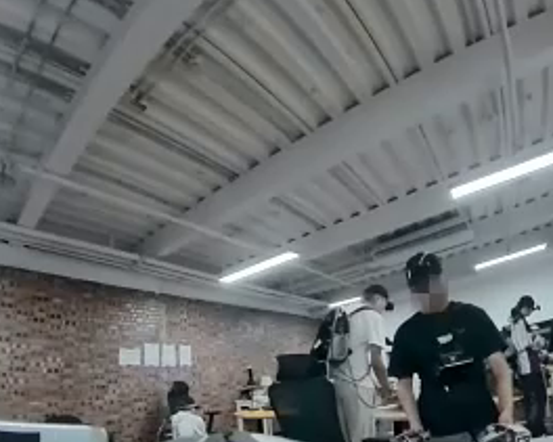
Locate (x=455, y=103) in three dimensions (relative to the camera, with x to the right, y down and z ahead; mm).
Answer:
(1223, -823, 2077)

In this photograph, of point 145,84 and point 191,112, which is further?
point 191,112

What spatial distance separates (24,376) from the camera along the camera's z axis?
236.3 cm

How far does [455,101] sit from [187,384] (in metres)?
4.049

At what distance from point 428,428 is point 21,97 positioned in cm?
307.2

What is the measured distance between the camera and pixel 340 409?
184.1 cm

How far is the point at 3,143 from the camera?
205.4 cm

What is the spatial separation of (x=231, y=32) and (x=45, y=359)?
3.497 m

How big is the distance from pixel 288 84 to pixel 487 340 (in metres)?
1.945

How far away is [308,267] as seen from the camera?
4720 millimetres

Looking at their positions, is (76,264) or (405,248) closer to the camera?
(76,264)

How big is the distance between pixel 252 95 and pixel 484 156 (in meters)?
2.491

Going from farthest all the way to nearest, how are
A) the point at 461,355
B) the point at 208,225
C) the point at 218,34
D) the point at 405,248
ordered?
the point at 405,248 > the point at 208,225 > the point at 218,34 > the point at 461,355

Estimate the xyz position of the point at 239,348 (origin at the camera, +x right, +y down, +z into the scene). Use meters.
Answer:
(-0.583, 2.132, 4.974)

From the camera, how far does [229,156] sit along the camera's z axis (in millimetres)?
2815

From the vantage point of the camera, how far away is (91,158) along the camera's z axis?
97.94 inches

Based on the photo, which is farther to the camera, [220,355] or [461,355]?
[220,355]

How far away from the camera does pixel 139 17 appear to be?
1284mm

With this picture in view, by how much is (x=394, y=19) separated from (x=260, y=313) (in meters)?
5.035

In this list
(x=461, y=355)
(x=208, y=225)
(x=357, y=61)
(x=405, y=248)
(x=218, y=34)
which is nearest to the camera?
(x=461, y=355)

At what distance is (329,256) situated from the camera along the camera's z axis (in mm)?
5021

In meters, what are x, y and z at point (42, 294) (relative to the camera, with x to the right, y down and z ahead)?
(-2.624, 0.747, 2.909)

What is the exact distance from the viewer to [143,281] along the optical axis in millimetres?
3976
